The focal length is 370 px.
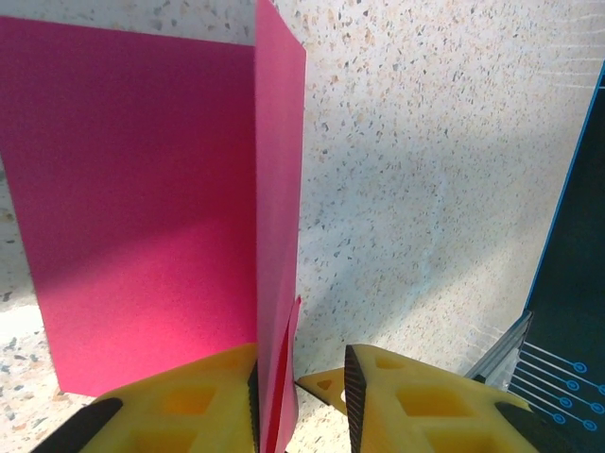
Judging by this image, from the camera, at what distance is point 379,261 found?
0.219 metres

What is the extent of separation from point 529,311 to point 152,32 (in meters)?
0.720

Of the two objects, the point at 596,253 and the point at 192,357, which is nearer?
the point at 192,357

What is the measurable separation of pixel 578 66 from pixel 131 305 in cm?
48.5

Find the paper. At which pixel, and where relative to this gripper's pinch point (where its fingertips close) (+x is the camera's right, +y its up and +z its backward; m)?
(142, 208), offset (-0.048, 0.039, -0.013)

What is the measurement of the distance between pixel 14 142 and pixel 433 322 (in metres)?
0.308

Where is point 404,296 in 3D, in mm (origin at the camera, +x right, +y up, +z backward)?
(71, -50, -258)

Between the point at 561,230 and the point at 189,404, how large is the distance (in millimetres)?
678

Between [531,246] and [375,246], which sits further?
[531,246]

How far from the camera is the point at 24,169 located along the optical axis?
87mm

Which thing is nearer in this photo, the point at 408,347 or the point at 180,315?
the point at 180,315

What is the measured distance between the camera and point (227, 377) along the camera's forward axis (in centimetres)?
7.0

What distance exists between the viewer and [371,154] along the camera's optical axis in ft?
0.597

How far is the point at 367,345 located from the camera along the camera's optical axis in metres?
0.086

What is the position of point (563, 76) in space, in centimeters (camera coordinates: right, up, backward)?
(26.3, 15.0, -36.5)

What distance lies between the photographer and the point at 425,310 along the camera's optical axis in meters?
0.294

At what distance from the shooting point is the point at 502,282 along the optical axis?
436 millimetres

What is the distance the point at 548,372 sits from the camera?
0.630 meters
